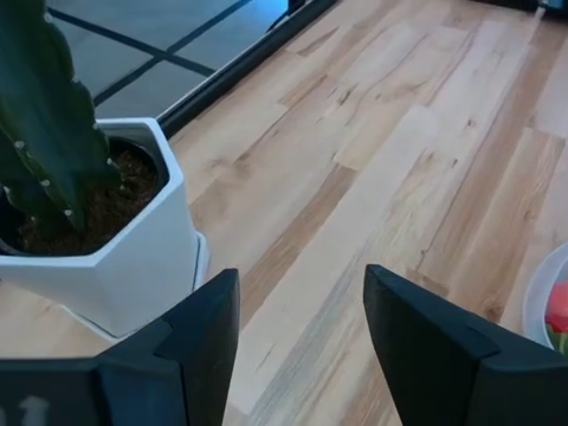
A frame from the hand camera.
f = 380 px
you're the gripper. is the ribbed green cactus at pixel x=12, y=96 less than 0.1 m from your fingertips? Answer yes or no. No
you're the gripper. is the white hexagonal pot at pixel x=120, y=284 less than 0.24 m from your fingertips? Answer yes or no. Yes
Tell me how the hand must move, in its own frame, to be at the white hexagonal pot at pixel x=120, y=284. Left by 0.102 m; down by 0.067 m; forward by 0.115 m
